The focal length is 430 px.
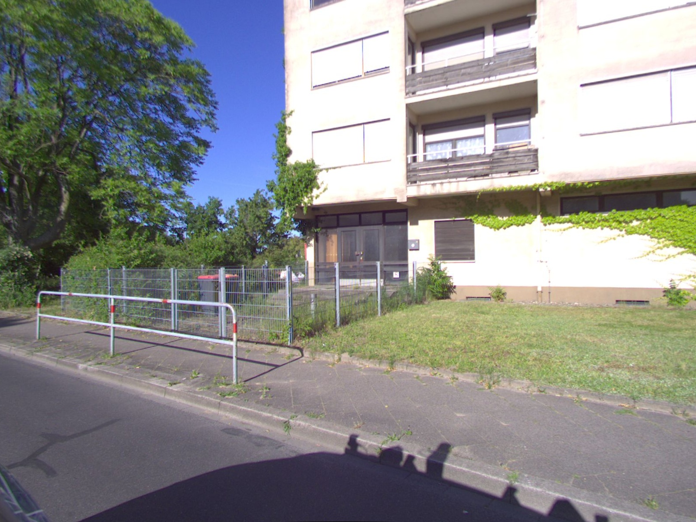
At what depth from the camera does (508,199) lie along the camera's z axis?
1366 cm

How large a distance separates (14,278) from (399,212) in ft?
44.2

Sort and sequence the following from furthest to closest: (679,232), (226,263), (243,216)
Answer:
1. (243,216)
2. (226,263)
3. (679,232)

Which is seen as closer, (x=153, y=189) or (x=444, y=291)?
(x=444, y=291)

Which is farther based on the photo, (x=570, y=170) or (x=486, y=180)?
(x=486, y=180)

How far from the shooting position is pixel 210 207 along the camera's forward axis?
50.8m

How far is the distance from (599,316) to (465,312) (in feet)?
9.60

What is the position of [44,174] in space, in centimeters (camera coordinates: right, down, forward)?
(-1200, -331, 1700)

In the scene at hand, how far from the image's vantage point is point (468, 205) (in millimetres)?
14157

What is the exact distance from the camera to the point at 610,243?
12.5 metres

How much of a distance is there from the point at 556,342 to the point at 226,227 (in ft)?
144

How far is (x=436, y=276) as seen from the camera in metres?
13.8

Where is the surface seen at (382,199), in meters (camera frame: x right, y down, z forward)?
(1.12, -1.95, 14.12)

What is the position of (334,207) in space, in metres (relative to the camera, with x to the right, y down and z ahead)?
(-0.51, -1.95, 16.19)

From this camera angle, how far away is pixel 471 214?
14108 millimetres

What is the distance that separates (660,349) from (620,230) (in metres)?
7.36

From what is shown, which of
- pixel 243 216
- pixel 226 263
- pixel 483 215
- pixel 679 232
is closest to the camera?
pixel 679 232

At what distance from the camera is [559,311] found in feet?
35.8

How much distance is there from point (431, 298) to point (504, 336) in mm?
6095

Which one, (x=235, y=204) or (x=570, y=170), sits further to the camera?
(x=235, y=204)

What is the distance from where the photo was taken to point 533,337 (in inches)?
280

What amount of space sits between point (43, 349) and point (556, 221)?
43.1 feet

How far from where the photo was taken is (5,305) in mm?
14233
